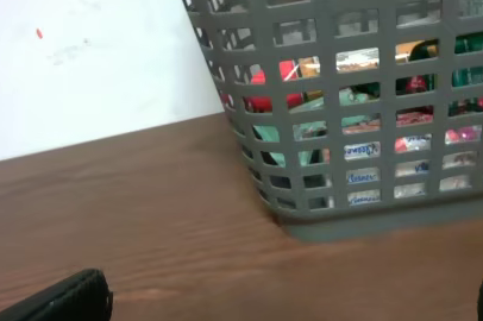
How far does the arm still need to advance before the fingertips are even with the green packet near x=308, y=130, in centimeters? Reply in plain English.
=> Something like 17.8 cm.
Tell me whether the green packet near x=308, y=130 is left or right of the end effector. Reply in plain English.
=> Looks like right.
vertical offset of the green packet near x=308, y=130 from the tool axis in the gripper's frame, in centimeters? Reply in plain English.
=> Move the gripper 3.0 cm down.
